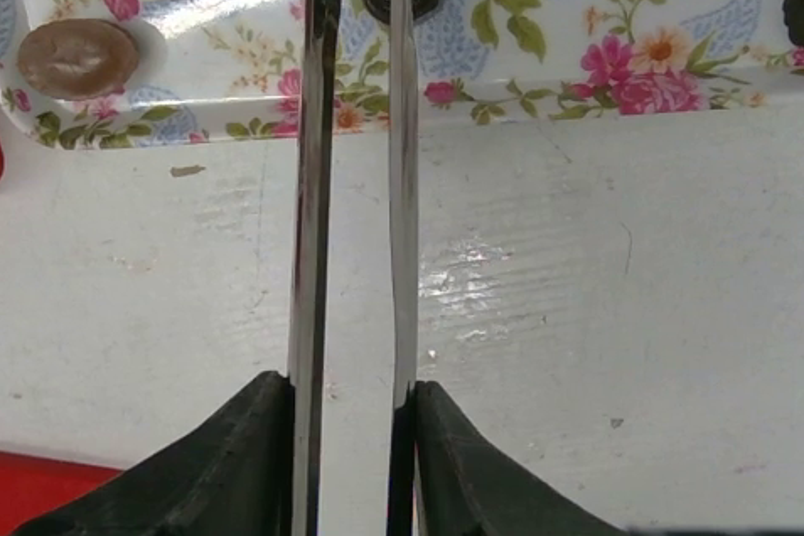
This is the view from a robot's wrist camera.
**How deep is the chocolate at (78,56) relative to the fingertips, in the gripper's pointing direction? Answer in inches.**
4.8 inches

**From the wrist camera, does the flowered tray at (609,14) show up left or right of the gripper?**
right

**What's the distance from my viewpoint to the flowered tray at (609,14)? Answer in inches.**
8.9 inches

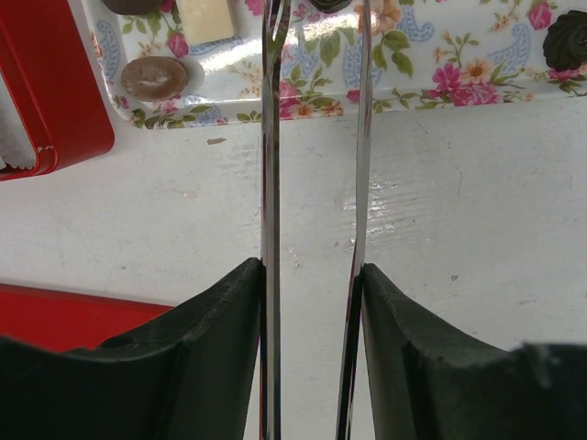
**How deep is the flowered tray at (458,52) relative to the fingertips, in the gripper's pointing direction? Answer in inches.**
5.3 inches

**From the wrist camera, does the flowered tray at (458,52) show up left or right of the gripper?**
right

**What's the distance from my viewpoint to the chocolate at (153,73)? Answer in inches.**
8.7 inches

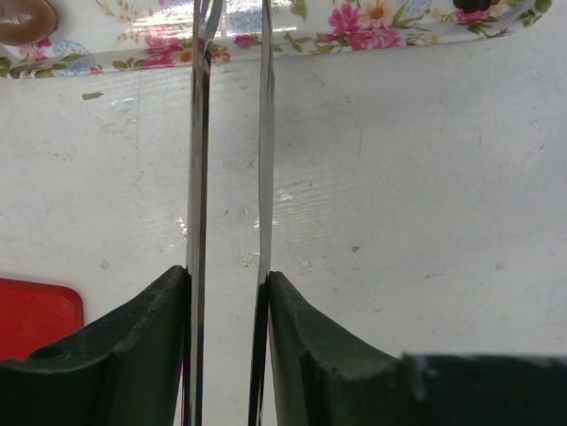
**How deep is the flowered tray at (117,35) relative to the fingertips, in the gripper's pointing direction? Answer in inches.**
5.5 inches

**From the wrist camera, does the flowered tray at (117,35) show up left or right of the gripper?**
left

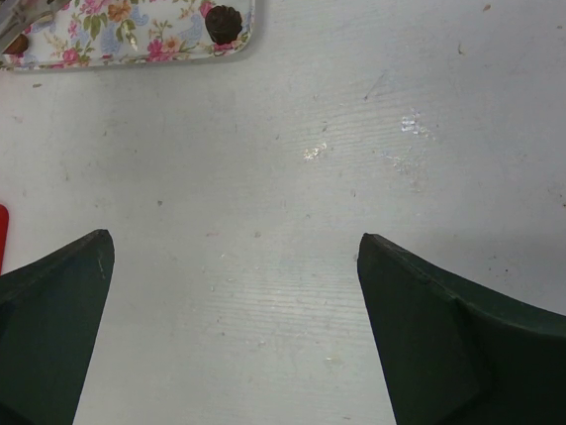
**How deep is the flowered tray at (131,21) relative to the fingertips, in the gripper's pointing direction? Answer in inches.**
10.7 inches

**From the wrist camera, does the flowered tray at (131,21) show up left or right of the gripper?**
left

